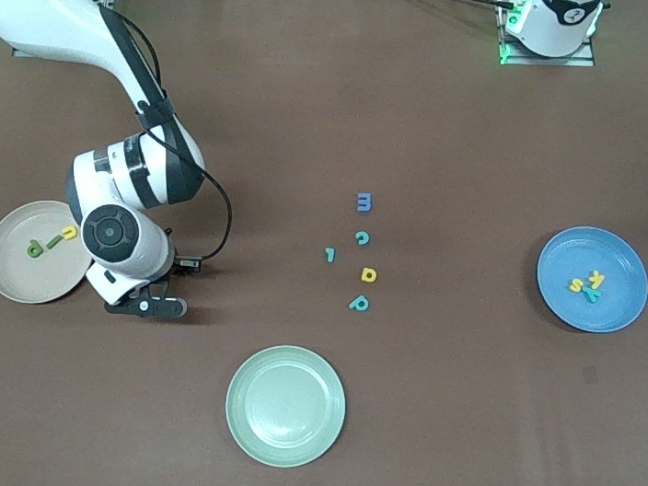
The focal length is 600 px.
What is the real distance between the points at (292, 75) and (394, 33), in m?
0.240
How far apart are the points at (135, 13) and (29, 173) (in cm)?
42.3
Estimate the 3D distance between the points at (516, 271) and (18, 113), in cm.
102.9
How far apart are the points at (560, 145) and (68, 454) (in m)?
1.074
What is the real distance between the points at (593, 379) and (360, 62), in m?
0.759
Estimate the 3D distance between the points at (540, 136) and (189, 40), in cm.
75.3
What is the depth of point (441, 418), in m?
1.025
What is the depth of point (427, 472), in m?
0.995
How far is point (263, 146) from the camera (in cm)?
119.5
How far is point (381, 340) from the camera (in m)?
1.067
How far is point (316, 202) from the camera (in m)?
1.156
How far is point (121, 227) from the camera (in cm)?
73.5
